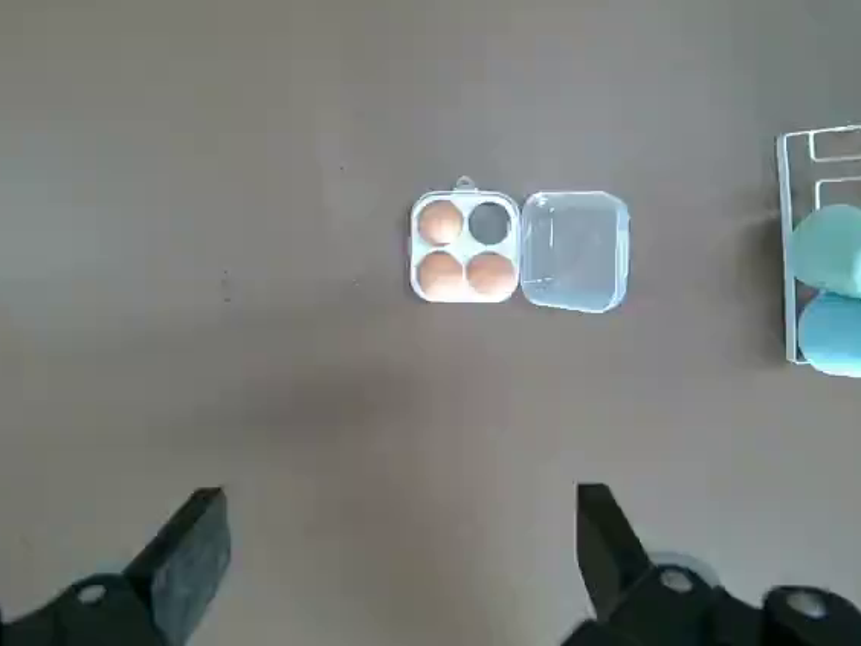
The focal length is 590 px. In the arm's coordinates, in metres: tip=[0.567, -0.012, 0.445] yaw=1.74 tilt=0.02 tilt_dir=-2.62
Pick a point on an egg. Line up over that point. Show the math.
Egg: at (440, 222)
Where the gripper would land: (436, 301)
Gap right in the picture ~ 0.004 m
Gap up in the picture ~ 0.073 m
Picture right, in the arm's axes = (cos(yaw), sin(yaw)) = (cos(1.74), sin(1.74)) = (-0.168, 0.986)
Picture up, in the arm's axes = (-sin(yaw), cos(yaw)) = (-0.986, -0.168)
Move = gap right * picture right + gap up * picture up = 0.004 * (-0.168, 0.986) + 0.073 * (-0.986, -0.168) = (-0.073, -0.008) m
Target = tip + move = (0.567, -0.012) + (-0.073, -0.008) = (0.494, -0.020) m
Distance to move = sqrt((-0.073)**2 + (-0.008)**2) = 0.073 m
Lined up before the move (within 0.02 m)? 0.073 >= 0.02, so no
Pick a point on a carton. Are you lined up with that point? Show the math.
Carton: at (518, 251)
Where the gripper would land: (436, 301)
Gap right in the picture ~ 0.077 m
Gap up in the picture ~ 0.046 m
Picture right, in the arm's axes = (cos(yaw), sin(yaw)) = (cos(1.74), sin(1.74)) = (-0.168, 0.986)
Picture up, in the arm's axes = (-sin(yaw), cos(yaw)) = (-0.986, -0.168)
Move = gap right * picture right + gap up * picture up = 0.077 * (-0.168, 0.986) + 0.046 * (-0.986, -0.168) = (-0.058, 0.068) m
Target = tip + move = (0.567, -0.012) + (-0.058, 0.068) = (0.509, 0.056) m
Distance to move = sqrt((-0.058)**2 + 0.068**2) = 0.089 m
Lined up (within 0.02 m)? 0.089 >= 0.02, so no
